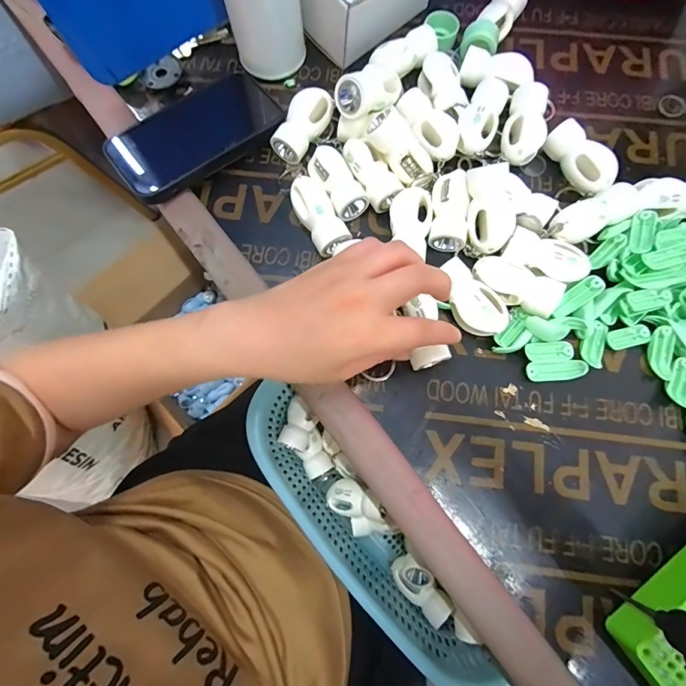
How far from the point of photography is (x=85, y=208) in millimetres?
1058

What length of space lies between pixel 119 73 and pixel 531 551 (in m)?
0.521

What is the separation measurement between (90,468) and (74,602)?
63.8cm

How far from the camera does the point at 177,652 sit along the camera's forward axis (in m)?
0.224

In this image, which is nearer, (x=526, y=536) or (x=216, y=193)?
(x=526, y=536)

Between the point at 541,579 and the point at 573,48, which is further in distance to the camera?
the point at 573,48

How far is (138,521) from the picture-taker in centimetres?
30.2

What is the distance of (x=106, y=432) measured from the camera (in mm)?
721

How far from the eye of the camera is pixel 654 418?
28.5 centimetres

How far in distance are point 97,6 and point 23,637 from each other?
0.430 m

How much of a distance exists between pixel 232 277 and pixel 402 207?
152 millimetres

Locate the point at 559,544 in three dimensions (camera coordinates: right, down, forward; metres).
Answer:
(0.155, 0.144, 0.265)

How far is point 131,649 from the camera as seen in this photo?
20.7 centimetres

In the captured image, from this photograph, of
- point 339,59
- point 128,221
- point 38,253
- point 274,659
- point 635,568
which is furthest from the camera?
point 128,221

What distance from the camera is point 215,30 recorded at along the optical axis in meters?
0.362

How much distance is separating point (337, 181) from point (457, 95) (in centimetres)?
13.7

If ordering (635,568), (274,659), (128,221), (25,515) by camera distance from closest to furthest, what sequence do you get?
(25,515) < (635,568) < (274,659) < (128,221)

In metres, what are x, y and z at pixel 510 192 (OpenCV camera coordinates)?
(0.135, -0.122, 0.298)

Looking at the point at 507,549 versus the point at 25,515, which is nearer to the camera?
the point at 25,515

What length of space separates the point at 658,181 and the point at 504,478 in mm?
268

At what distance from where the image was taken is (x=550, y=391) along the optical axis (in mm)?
291

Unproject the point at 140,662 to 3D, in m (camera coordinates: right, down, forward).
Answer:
(-0.113, 0.178, 0.206)

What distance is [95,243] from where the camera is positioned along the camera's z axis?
117.5 cm
